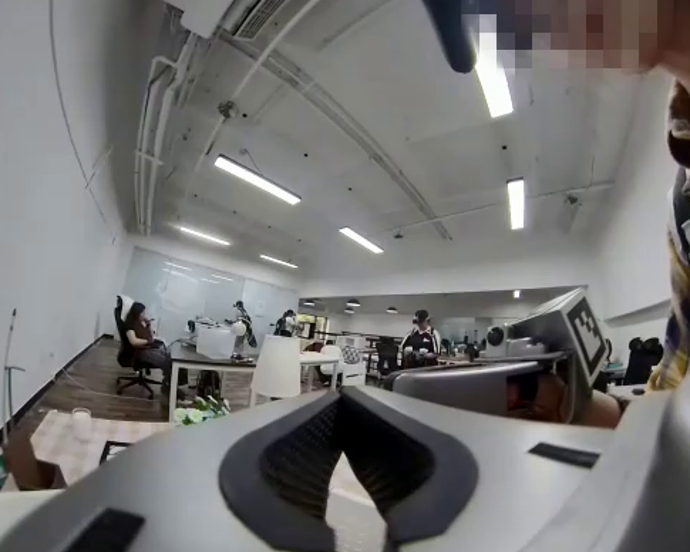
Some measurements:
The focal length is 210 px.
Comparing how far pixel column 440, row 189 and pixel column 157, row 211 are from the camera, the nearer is pixel column 440, row 189.
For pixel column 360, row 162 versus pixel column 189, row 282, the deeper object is pixel column 189, row 282.
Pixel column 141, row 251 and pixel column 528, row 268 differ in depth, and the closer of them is pixel column 528, row 268.
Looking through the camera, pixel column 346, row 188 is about 3.56 meters away.
